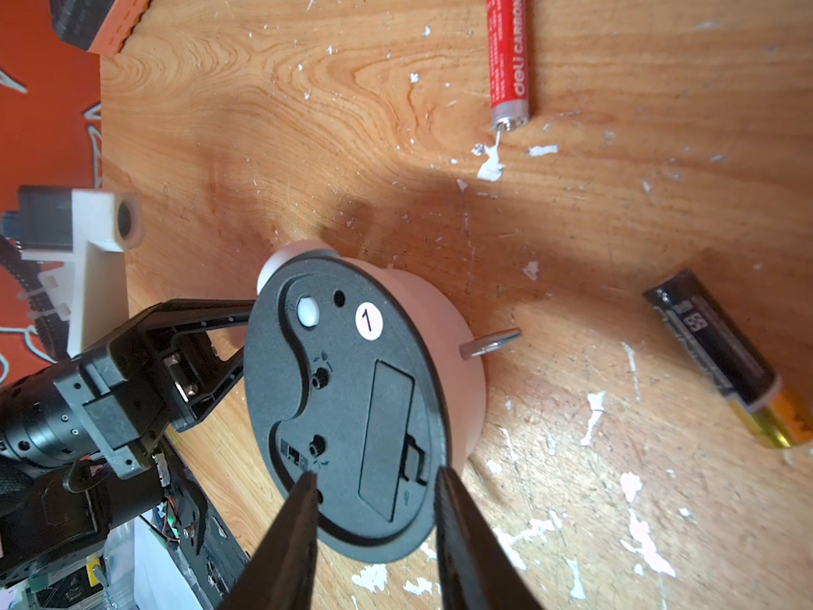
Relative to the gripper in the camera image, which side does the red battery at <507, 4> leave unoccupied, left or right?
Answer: left
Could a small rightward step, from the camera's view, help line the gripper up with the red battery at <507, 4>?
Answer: yes
